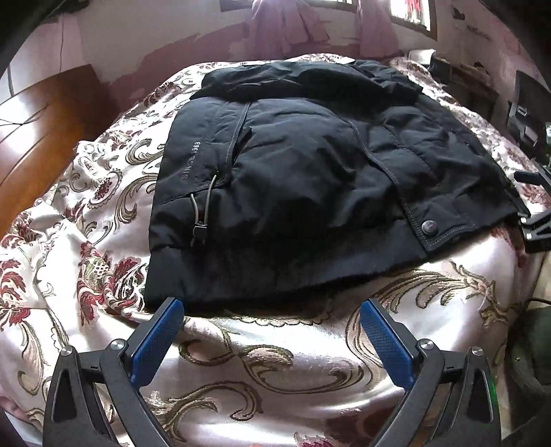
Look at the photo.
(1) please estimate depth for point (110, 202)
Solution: 21.8 centimetres.
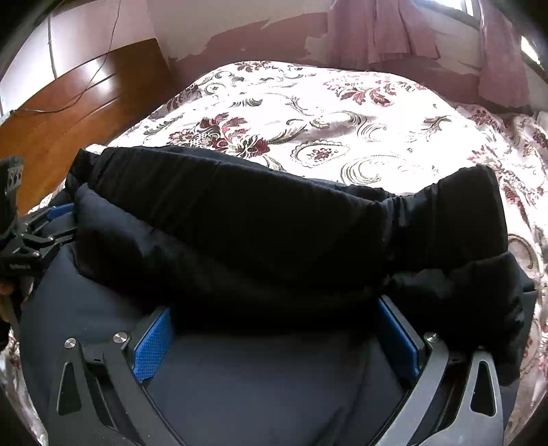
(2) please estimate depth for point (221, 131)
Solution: 30.8 centimetres.
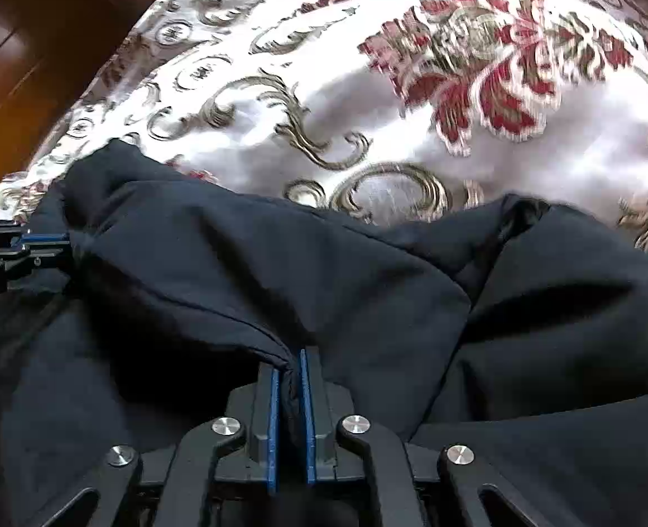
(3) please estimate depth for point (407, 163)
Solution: 18.0 centimetres.
